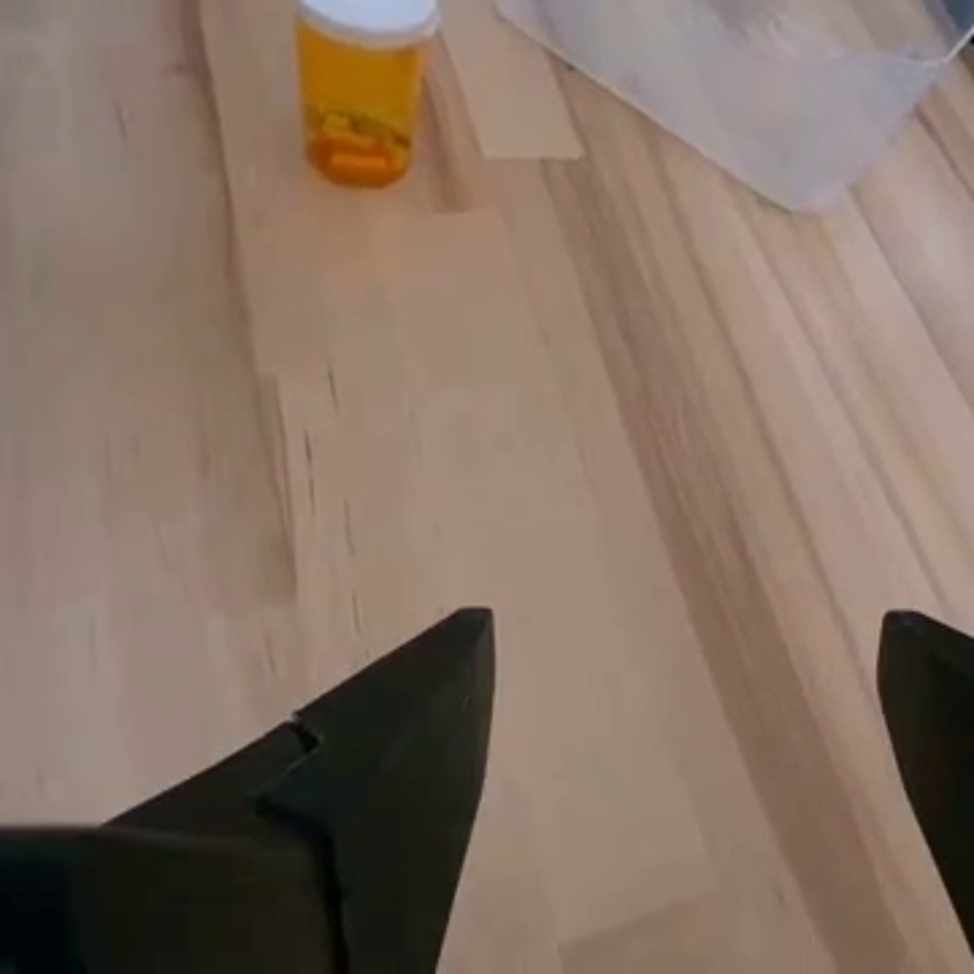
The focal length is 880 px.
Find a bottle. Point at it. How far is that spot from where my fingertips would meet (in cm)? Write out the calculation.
Where the fingertips would meet: at (703, 644), depth ≈ 10.9 cm
Bottle: at (366, 63), depth ≈ 27.0 cm
Ahead = object depth - fingertip depth = 27.0 - 10.9 = 16.1 cm
Right of the fingertips ≈ -8.9 cm
Down from the fingertips ≈ -15.2 cm
Total distance = sqrt(ahead^2 + right^2 + down^2) = sqrt(16.1^2 + (-8.9)^2 + (-15.2)^2) = 23.9 cm
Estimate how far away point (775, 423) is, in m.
0.32
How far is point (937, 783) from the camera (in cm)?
9.1
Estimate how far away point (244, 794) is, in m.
0.06
